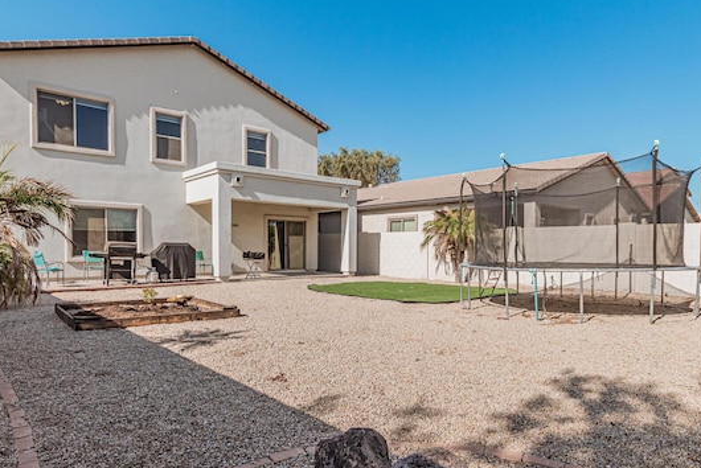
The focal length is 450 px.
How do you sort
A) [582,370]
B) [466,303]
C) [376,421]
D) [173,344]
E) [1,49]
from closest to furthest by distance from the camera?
[376,421]
[582,370]
[173,344]
[466,303]
[1,49]

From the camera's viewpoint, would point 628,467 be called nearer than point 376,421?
Yes

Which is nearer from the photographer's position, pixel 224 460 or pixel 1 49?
pixel 224 460

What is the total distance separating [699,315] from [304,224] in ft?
44.5

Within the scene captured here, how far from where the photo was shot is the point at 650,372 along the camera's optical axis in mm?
4670

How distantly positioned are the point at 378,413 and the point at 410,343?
2.52 m

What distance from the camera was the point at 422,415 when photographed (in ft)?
11.4

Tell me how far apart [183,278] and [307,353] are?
9.40 m

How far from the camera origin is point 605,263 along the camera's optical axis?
29.2ft

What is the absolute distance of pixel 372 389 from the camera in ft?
13.5

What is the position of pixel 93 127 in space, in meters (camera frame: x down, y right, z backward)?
(-3.21, -7.77, -13.55)

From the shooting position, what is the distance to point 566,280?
12.8 meters

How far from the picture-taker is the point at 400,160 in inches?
1782

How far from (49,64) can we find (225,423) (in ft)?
45.2

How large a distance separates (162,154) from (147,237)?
2.82 m

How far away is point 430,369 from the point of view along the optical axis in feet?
15.6

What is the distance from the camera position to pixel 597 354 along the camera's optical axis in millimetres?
5399

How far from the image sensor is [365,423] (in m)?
3.34

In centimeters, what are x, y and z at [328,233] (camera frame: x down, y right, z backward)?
(-2, -102, -2088)

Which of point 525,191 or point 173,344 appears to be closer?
point 173,344

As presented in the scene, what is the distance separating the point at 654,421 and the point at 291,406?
9.20 ft

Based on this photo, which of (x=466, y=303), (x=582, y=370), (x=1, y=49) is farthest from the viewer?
(x=1, y=49)

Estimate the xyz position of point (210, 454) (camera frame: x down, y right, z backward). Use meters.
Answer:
(1.37, -0.87, -2.76)
